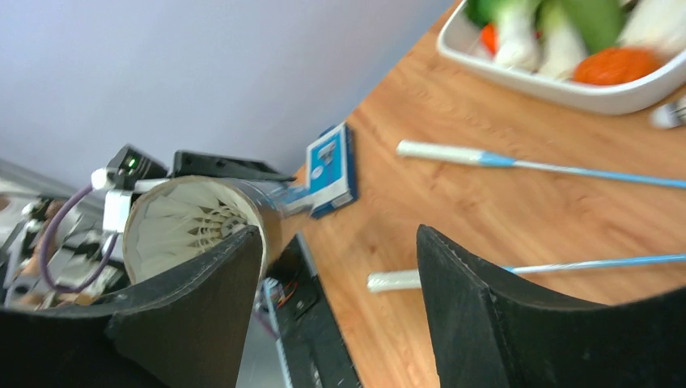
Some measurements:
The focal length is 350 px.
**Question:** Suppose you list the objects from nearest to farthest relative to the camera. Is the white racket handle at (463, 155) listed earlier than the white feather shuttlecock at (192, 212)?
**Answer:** no

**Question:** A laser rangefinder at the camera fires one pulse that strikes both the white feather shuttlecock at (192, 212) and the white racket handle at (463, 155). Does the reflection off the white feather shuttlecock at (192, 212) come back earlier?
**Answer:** yes

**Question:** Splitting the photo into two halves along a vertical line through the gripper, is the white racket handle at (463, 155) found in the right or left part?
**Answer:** right

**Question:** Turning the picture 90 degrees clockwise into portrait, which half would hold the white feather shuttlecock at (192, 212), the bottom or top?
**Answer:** top

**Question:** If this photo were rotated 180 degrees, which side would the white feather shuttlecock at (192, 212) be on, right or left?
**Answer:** right

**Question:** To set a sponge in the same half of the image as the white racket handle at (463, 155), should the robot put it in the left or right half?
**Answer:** right

